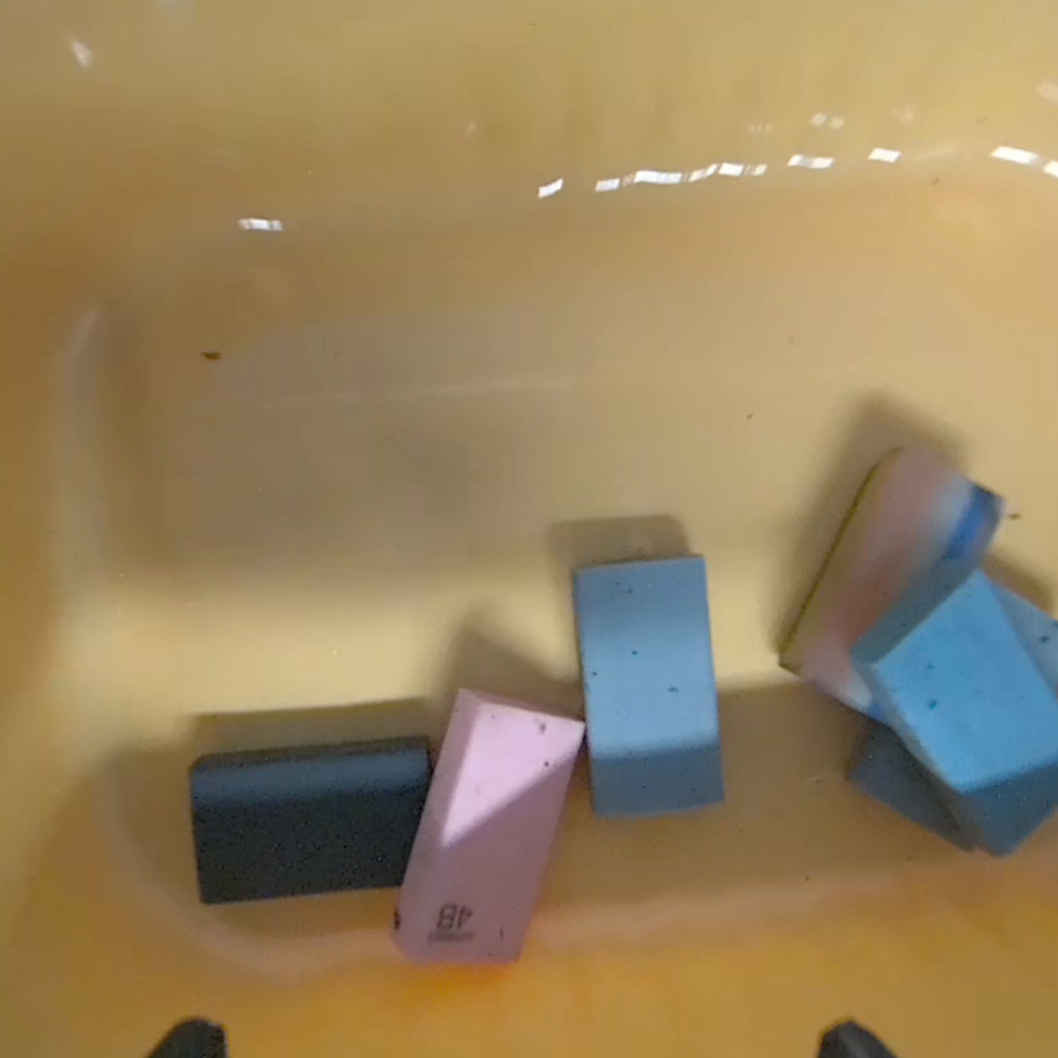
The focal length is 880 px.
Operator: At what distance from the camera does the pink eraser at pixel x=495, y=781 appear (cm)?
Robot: Around 15.5 centimeters
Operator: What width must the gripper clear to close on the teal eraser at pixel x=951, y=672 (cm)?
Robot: Around 2.6 centimeters
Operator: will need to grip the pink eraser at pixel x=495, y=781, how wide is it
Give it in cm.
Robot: Around 2.4 centimeters
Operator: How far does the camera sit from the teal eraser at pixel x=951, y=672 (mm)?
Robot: Around 148 millimeters
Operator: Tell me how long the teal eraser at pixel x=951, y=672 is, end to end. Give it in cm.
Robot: Around 4.5 centimeters
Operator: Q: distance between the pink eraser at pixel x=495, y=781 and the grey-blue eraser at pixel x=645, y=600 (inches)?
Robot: Around 1.6 inches
